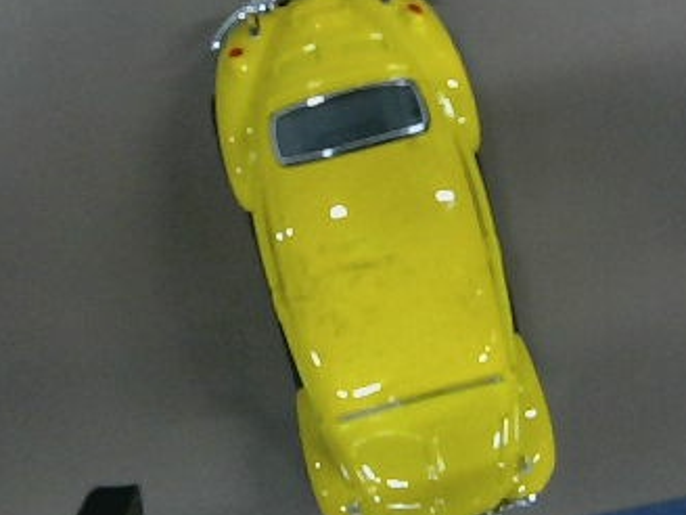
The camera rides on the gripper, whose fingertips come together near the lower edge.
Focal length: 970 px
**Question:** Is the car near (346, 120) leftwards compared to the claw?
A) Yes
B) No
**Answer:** A) Yes

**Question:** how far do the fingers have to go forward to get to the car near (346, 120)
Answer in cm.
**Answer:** 0.8 cm

